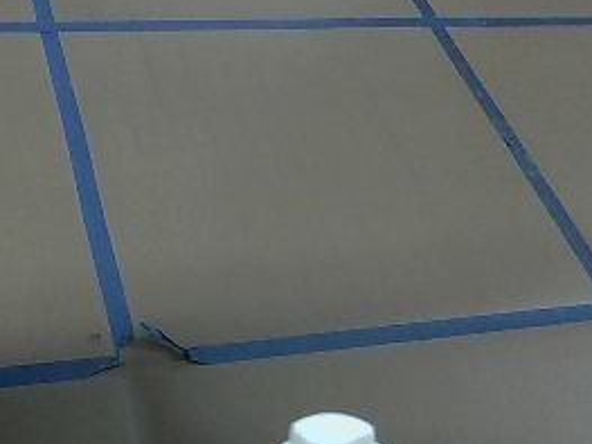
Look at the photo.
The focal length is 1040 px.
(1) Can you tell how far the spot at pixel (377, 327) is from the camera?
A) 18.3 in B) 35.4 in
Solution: A
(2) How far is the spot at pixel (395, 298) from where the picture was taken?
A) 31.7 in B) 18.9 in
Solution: B
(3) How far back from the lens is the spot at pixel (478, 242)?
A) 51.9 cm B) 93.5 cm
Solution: A
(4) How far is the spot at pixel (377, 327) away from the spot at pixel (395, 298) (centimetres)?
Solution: 2.2 cm
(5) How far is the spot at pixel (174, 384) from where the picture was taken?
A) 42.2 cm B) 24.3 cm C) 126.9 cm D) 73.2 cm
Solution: A
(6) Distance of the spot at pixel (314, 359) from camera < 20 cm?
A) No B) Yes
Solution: A
